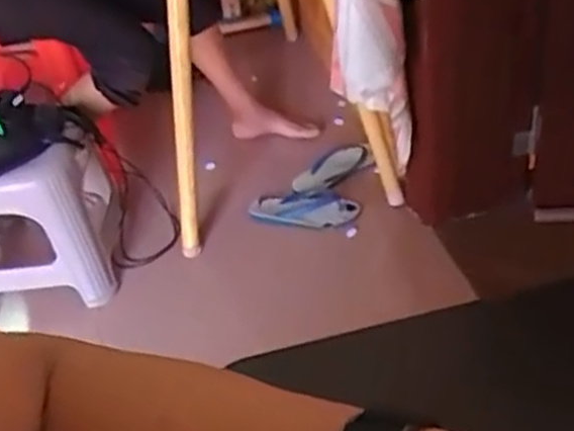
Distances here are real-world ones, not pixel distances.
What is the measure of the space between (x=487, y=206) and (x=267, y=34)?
3.299 ft

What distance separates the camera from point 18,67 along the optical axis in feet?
5.943

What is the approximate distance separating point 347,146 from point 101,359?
5.222 feet

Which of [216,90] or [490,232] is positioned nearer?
[490,232]

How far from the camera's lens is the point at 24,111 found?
149.7 cm

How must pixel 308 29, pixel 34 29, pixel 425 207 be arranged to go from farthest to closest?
pixel 308 29, pixel 425 207, pixel 34 29

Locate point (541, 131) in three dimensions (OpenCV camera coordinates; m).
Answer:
(0.556, -0.185, 1.698)

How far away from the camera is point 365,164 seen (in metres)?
1.858

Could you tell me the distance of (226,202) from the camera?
185.5cm

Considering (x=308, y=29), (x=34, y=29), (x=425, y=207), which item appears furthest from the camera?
(x=308, y=29)

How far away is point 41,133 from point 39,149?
0.129 ft

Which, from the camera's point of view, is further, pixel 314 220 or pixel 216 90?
pixel 216 90

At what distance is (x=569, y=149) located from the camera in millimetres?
1662

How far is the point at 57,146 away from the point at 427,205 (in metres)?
0.848

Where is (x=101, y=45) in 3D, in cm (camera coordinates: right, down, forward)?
(-38.8, -35.7, 165.0)

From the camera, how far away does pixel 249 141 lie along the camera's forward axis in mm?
1985

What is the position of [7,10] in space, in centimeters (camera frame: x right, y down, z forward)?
(-56.9, -41.7, 160.9)

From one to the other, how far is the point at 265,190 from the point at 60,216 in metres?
0.558

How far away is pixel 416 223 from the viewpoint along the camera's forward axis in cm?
170.6

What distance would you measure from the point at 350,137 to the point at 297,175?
0.175 meters

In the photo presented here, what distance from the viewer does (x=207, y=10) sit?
2630mm

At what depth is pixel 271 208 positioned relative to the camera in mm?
1777

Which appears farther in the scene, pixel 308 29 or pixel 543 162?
pixel 308 29
